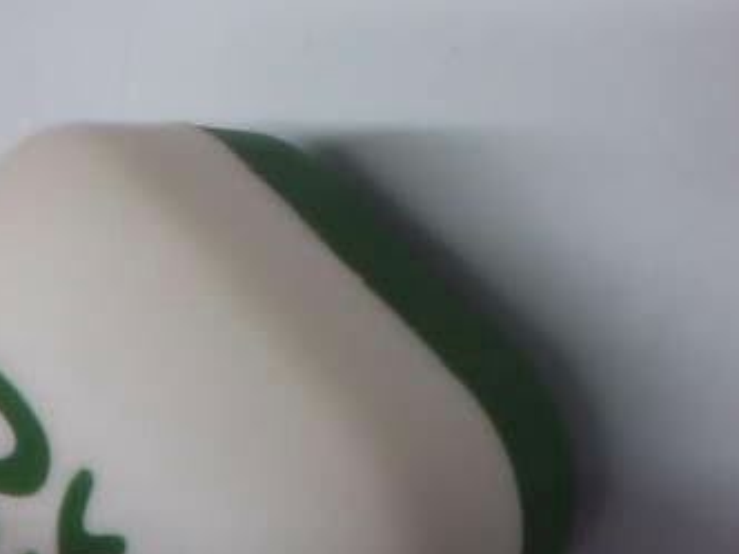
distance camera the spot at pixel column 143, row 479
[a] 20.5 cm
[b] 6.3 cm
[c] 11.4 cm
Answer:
c
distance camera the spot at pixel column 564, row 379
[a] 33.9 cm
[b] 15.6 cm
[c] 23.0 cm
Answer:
b
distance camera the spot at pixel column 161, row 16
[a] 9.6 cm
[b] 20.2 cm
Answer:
b
